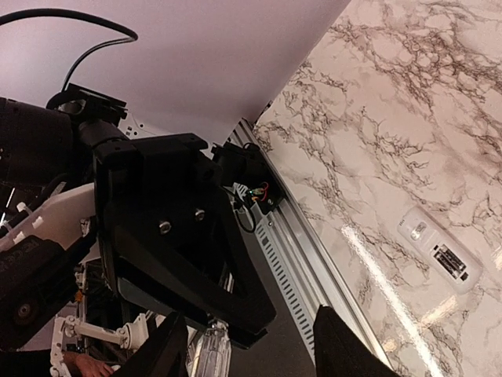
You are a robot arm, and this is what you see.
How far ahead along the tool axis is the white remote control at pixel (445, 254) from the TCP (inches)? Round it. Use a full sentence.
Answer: The fingertips would draw level with the white remote control at pixel (445, 254) after a forward move of 6 in.
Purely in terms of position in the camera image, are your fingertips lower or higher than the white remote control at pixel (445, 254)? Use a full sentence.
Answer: The fingertips are lower in the camera image.
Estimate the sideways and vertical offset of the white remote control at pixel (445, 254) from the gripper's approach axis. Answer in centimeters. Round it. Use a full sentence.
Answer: To line the gripper up with the white remote control at pixel (445, 254) in its own frame, it should move 25 cm to the right and 11 cm down.
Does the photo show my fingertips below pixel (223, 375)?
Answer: No.
